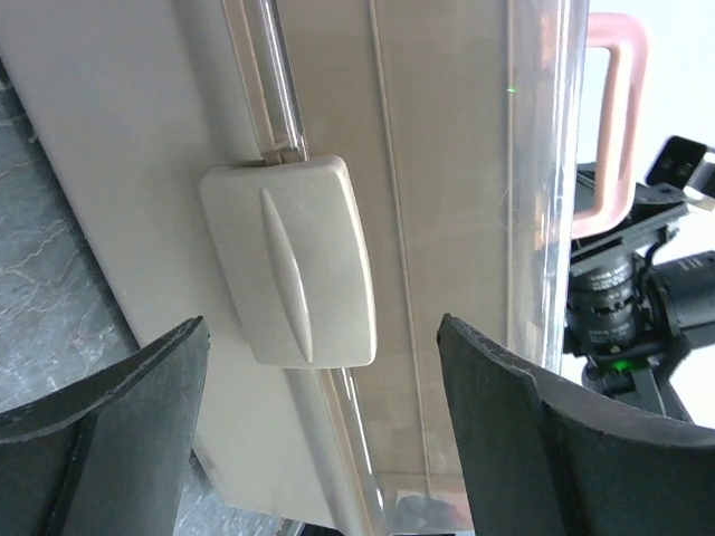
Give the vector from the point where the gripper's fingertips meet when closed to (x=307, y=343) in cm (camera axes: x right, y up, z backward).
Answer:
(-0.9, -1.0, -4.0)

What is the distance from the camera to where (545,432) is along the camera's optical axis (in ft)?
0.262

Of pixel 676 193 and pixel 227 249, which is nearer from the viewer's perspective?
pixel 227 249

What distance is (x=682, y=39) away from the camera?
61.7cm

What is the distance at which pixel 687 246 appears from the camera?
0.661m

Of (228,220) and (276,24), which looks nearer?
(276,24)

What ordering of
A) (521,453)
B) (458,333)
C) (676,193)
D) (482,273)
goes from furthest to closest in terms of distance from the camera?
(676,193) → (482,273) → (458,333) → (521,453)

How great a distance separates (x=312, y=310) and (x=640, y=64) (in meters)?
0.208

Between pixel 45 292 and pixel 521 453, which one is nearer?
pixel 521 453

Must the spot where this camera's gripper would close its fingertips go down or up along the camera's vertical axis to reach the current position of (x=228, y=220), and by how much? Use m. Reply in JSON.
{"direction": "up", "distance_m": 0.036}

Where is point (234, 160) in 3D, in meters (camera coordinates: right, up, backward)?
(-0.045, 0.039, -0.172)

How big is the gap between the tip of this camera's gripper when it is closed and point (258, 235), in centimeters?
4.7

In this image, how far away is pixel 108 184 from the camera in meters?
0.197

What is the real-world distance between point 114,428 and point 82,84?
0.149m

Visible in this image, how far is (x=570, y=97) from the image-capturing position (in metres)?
0.161

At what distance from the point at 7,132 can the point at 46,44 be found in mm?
46

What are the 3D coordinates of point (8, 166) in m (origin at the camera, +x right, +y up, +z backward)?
(-0.146, 0.042, -0.193)

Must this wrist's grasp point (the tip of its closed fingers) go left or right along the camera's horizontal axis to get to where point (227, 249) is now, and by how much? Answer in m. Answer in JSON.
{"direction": "left", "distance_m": 0.039}

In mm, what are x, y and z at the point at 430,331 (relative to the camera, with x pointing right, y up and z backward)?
(31, -27, -208)

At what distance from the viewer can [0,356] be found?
0.609ft

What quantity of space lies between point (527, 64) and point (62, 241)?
0.208 m

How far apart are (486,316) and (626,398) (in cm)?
26.5

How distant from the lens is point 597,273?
366 mm

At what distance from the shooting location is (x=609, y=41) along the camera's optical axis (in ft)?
0.805

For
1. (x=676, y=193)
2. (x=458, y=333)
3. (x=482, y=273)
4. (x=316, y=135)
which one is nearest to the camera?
(x=458, y=333)

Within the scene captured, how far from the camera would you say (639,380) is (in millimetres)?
391

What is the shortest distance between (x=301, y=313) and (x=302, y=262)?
20mm
